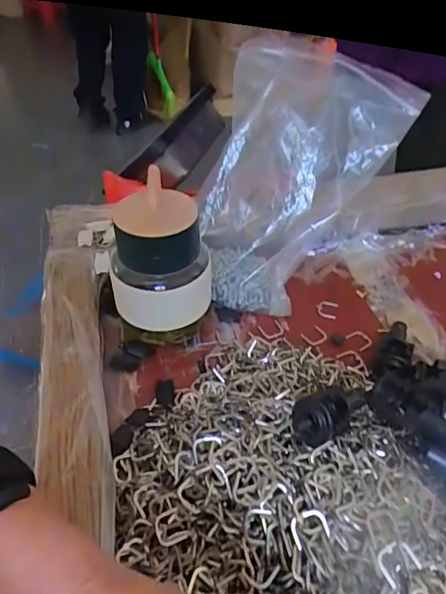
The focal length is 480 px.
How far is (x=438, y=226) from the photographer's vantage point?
52.6 centimetres

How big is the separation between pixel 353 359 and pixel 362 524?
15.8 cm

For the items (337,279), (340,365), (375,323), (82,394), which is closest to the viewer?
(82,394)

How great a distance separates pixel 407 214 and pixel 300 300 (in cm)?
17.9

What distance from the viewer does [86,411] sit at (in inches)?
12.65

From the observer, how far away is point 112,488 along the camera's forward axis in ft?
0.951

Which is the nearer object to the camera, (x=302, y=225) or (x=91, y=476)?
(x=91, y=476)

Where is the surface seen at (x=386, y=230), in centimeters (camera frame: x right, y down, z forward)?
(17.7, -7.2, 51.4)

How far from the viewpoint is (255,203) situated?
456mm

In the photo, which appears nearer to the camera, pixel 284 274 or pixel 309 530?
pixel 309 530

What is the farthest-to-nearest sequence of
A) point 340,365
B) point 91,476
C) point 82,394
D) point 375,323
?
point 375,323
point 340,365
point 82,394
point 91,476

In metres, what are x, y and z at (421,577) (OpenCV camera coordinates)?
(0.098, 0.139, 0.236)

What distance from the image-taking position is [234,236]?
0.469m

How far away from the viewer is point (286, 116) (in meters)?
0.428

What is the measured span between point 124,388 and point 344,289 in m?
0.226

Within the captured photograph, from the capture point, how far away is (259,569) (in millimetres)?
252

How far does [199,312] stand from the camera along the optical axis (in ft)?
1.223

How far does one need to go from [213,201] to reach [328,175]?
10.6 centimetres

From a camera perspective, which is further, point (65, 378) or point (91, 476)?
point (65, 378)

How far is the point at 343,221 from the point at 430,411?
253mm

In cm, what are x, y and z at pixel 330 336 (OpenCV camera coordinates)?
(9.1, 3.3, 40.3)

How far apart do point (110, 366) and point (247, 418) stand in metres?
0.130

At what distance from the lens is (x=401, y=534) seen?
0.806ft
